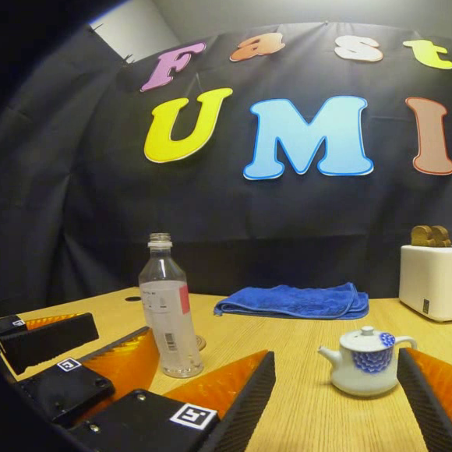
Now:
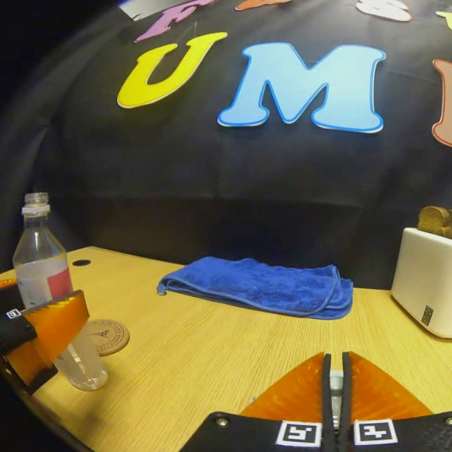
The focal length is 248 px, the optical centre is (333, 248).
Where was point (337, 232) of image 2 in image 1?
[350, 256]
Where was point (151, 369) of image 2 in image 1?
[229, 359]
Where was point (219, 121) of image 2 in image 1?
[245, 176]
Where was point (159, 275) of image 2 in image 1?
[211, 303]
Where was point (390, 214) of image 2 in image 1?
[389, 237]
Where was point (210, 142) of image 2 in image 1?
[239, 193]
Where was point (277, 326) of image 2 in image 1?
[315, 326]
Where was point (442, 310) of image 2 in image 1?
[436, 300]
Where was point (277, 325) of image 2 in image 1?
[314, 326]
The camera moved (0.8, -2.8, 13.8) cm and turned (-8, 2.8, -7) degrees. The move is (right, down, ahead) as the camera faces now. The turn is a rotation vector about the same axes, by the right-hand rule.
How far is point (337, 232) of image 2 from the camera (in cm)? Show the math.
In image 1: (350, 256)
Lens distortion: small
Without the rotation = (350, 256) rotated by (8, -2.8, 7) degrees = (339, 223)
Parallax in y = 223 - 232 = -9 px, too small to triangulate
Depth ≈ 50.7 cm
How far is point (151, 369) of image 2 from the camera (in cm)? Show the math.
In image 1: (229, 359)
Lens distortion: too large to triangulate
Depth ≈ 17.7 cm
